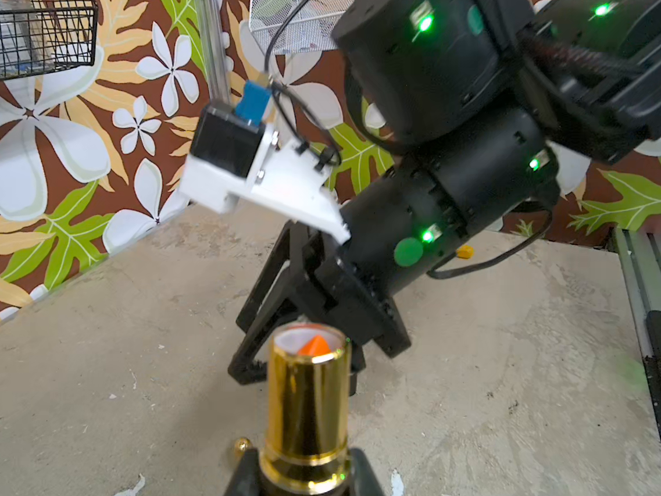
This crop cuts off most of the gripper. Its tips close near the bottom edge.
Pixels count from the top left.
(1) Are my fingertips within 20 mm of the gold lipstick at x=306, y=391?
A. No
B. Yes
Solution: A
